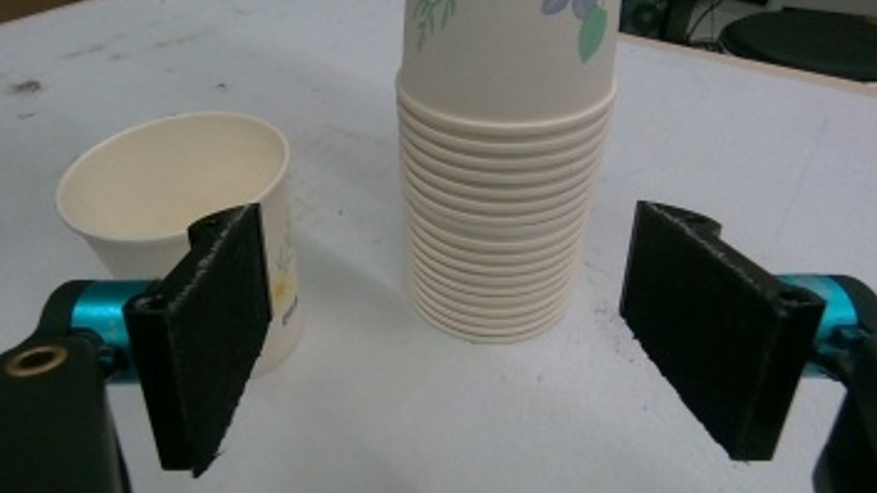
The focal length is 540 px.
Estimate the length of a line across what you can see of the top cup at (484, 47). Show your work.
Real size ≈ 5.9 cm
Edge pixels: (405, 47), (613, 47)
Apparent size = 613 - 405 = 208 px
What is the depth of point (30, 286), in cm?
24.9
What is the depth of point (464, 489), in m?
0.172
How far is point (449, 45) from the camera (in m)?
0.147
